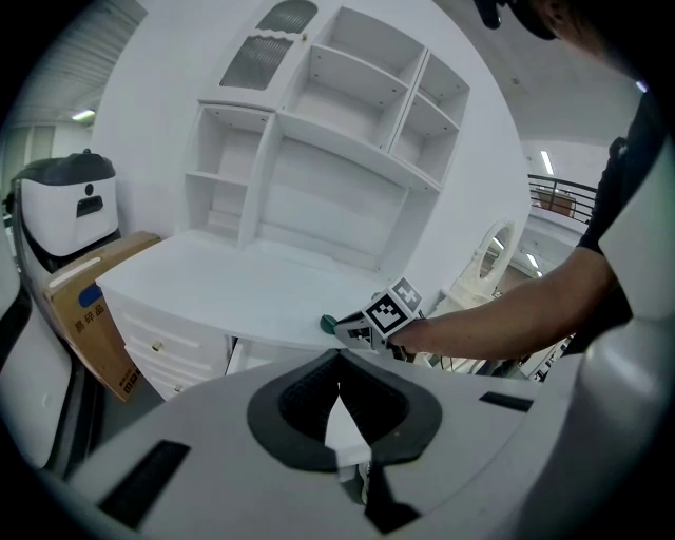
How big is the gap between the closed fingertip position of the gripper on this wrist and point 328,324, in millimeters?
262

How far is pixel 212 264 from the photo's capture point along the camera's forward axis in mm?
419

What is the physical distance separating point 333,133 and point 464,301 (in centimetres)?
143.8

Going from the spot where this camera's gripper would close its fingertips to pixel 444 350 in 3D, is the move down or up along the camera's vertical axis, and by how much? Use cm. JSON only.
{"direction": "down", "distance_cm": 7.6}

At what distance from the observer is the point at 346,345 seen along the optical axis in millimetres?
341

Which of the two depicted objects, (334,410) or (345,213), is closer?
(334,410)

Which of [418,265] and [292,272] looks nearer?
[292,272]

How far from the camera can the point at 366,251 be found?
35.52 inches

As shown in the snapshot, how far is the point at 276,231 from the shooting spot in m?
0.757

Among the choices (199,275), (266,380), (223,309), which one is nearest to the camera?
(266,380)

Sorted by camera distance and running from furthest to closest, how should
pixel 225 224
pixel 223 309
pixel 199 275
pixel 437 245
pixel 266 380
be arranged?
pixel 437 245
pixel 225 224
pixel 199 275
pixel 223 309
pixel 266 380

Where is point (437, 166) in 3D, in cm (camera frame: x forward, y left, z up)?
(58.2, -46.5, 48.4)

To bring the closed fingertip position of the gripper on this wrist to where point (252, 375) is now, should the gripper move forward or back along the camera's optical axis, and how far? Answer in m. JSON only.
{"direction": "back", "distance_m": 0.043}

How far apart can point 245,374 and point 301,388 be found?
0.030 metres

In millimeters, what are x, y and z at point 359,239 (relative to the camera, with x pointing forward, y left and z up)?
(864, -129, 173)

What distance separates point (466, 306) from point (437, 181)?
0.969 metres

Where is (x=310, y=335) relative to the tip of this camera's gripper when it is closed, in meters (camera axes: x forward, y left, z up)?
(0.224, 0.063, -0.089)

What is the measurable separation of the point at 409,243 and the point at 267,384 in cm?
78.7

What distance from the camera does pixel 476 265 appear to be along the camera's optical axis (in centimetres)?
111.5

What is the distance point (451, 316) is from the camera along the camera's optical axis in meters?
0.223

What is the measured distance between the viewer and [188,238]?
0.478 m

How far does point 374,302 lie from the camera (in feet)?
0.821

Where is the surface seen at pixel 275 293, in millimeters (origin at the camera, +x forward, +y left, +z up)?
(421, 164, -62)

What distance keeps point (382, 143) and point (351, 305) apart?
611mm

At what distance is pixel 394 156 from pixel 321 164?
13.72 inches

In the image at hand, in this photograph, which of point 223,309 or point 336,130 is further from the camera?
point 336,130

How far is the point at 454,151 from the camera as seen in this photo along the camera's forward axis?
1.632ft
